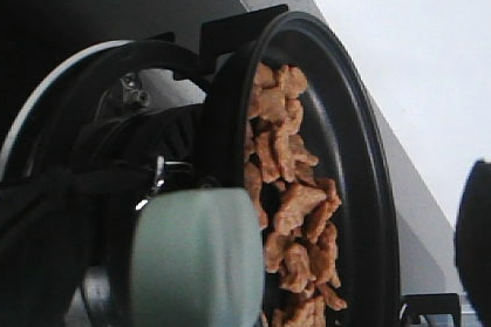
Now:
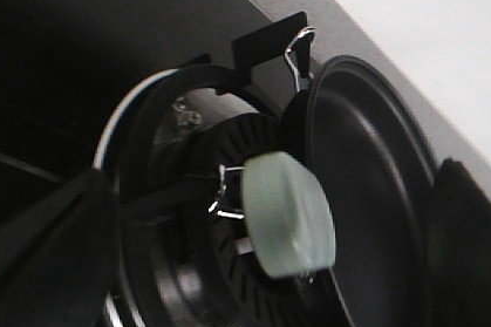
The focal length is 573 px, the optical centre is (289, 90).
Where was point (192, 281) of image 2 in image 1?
[100, 288]
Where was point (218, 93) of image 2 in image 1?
[175, 77]
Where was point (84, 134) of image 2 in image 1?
[6, 94]
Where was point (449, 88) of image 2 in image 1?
[414, 121]
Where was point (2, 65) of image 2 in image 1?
out of view
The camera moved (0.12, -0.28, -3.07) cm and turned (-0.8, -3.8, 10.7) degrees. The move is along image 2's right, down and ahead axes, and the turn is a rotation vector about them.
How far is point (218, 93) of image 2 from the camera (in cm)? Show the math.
Match in image 1: (175, 77)
Lens distortion: small
Without the rotation = (175, 77) rotated by (0.8, 3.8, -10.7) degrees = (213, 87)
Shift in y = 87 - 93 = -6 px, too small to triangulate
Depth by eye ≈ 31.4 cm
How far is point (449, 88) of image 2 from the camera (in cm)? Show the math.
Match in image 1: (414, 121)
Lens distortion: small
Without the rotation = (414, 121) rotated by (0.8, 3.8, -10.7) degrees = (457, 86)
Shift in x = 457 - 449 = 8 px, too small to triangulate
Depth by eye ≈ 67.3 cm
